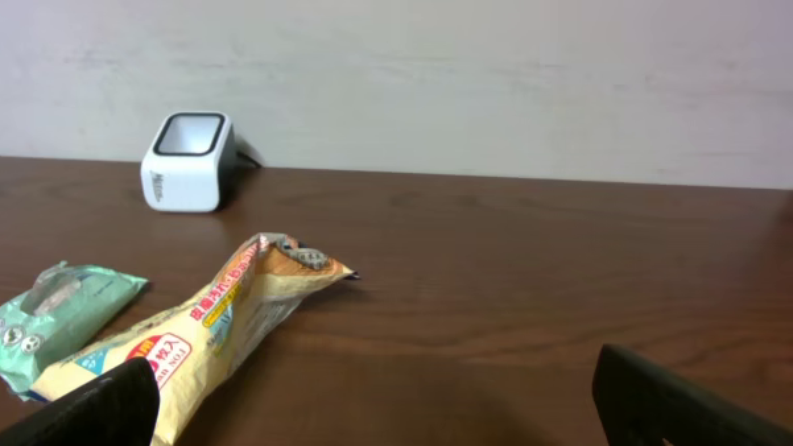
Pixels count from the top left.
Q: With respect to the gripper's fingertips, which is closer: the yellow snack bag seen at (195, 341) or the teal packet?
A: yellow snack bag
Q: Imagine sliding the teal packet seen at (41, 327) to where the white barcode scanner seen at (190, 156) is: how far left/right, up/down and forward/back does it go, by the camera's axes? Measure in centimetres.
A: right: 2.3, up: 15.1, forward: 19.1
